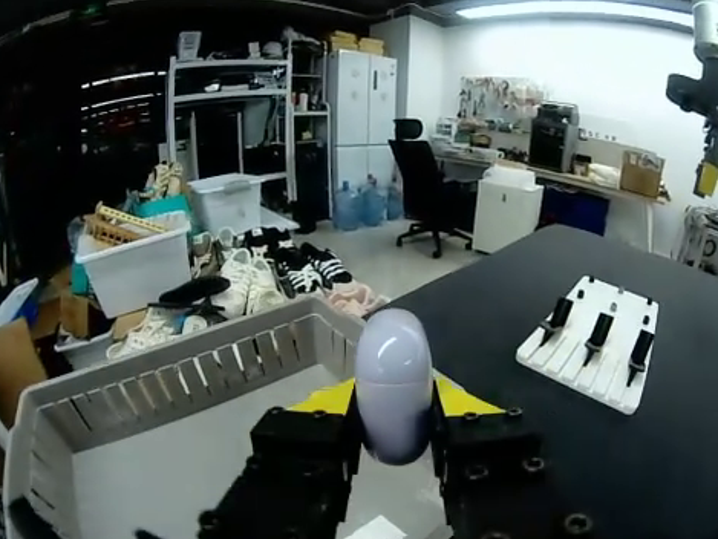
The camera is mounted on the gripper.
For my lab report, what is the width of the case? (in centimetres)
2.4 centimeters.
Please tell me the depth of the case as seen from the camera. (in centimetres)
9.3 centimeters.
